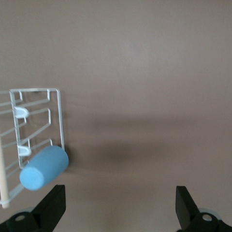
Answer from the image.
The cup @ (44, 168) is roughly 73 millimetres across.
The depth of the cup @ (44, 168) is 418 millimetres.
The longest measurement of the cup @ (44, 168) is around 138 millimetres.
